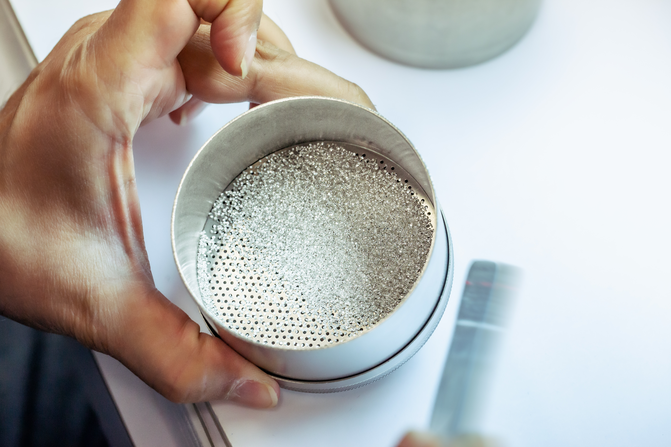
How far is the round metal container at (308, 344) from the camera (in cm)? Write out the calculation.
Edges: (312, 97), (312, 391)
Actual span ≈ 7.9 cm
Span in the image = 391 - 97 = 294 px
Focal length ≈ 1320 px
Distance = focal length × actual span / span in the image = 1320 × 7.9 / 294 = 35.5 cm
